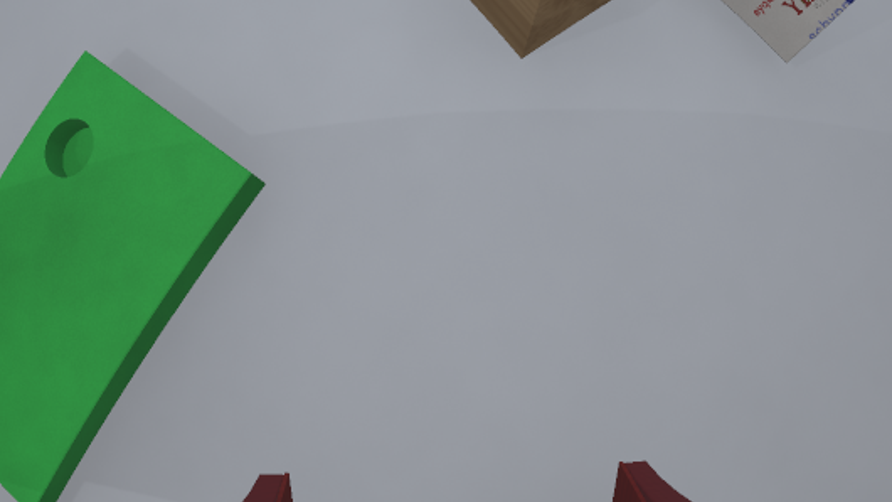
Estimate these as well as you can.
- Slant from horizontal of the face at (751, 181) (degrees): 0
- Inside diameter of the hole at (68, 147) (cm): 2.1
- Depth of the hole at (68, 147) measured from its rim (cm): 1.2
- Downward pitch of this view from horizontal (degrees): 84
